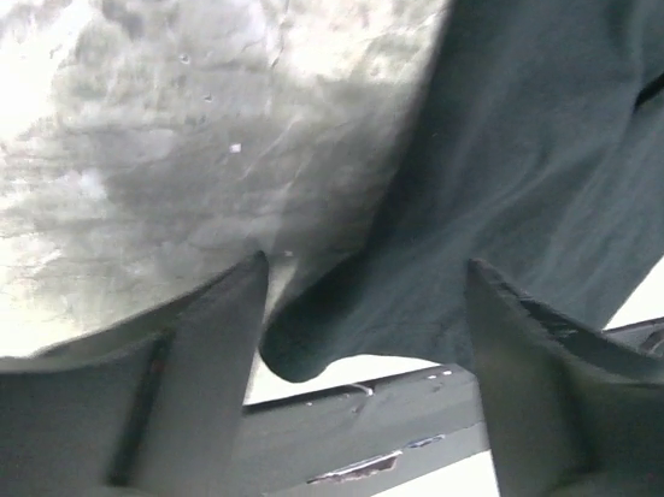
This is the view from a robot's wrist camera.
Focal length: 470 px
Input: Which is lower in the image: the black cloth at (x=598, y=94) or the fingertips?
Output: the fingertips
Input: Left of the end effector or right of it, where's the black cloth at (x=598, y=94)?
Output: right
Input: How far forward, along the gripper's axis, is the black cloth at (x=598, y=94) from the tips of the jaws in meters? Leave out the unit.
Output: 0.060
